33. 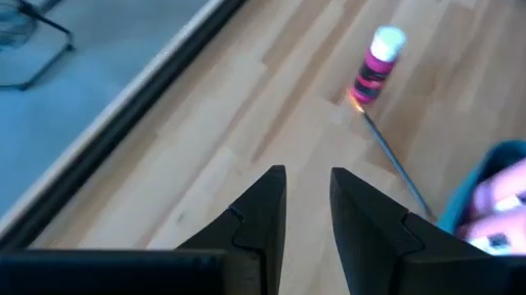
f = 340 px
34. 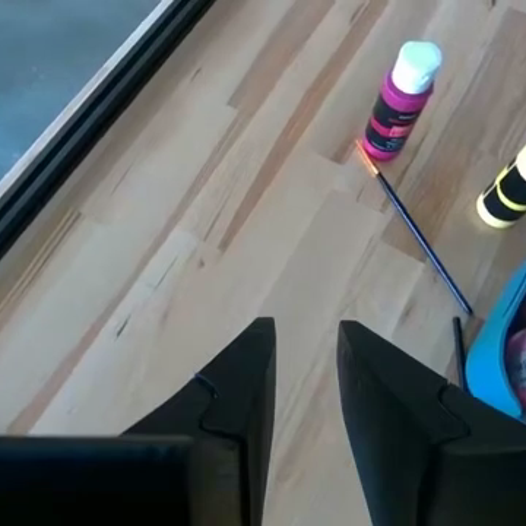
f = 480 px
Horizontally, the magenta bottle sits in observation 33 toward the right.
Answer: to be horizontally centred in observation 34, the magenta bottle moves left.
